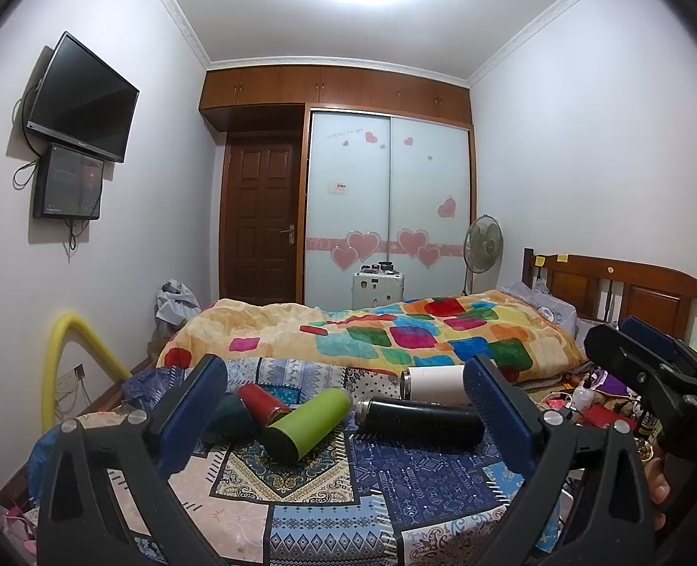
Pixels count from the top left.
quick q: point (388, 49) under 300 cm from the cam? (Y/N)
Y.
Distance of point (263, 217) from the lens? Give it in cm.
280.7 cm.
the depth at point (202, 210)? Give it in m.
2.495 m.
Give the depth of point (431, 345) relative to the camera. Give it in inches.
37.3 in.
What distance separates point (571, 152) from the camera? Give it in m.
1.151 m.
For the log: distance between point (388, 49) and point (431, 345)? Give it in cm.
238.7 cm.
